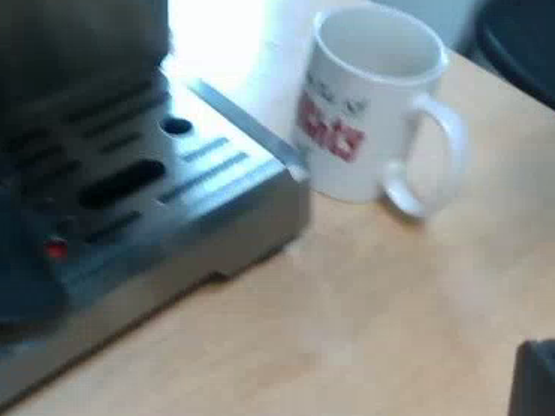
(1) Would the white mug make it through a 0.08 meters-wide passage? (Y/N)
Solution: N
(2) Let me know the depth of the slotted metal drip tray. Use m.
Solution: 0.478
